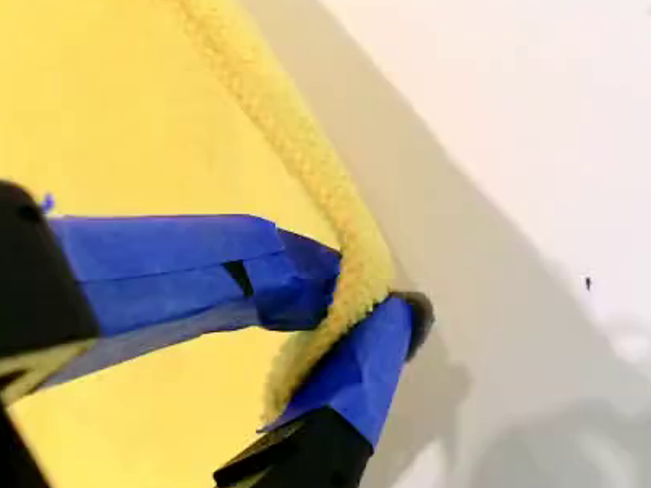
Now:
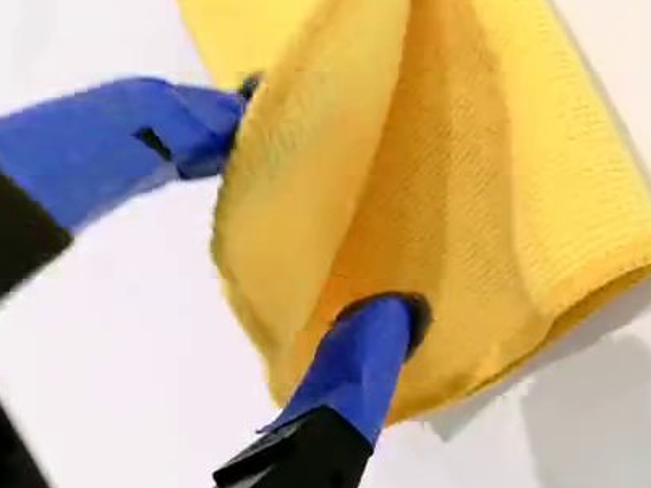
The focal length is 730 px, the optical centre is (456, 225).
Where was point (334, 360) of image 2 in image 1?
on the gripper
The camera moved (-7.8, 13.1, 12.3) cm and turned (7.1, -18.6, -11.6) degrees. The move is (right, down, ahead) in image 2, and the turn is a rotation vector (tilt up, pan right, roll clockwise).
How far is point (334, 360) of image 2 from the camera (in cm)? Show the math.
Same point in image 1: it moves with the camera, so can't triangulate
Estimated depth ≈ 11.8 cm
